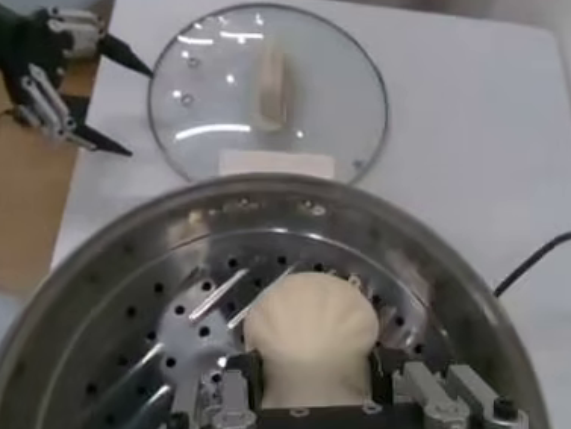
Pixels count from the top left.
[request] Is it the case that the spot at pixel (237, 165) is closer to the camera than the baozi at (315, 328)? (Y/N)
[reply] N
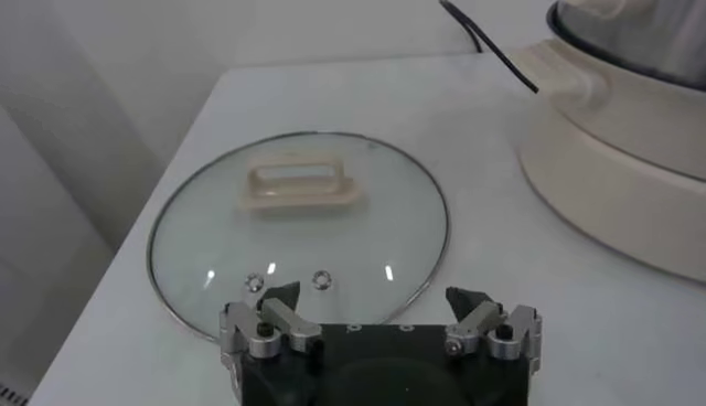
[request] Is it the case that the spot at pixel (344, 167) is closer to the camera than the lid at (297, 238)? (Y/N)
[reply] N
